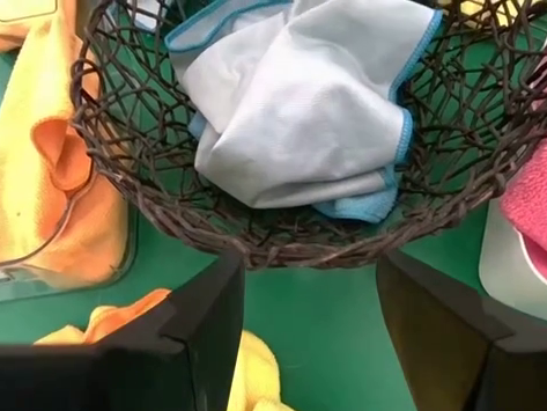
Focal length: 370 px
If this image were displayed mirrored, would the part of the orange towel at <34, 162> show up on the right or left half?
right
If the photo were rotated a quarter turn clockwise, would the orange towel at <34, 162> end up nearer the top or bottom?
top
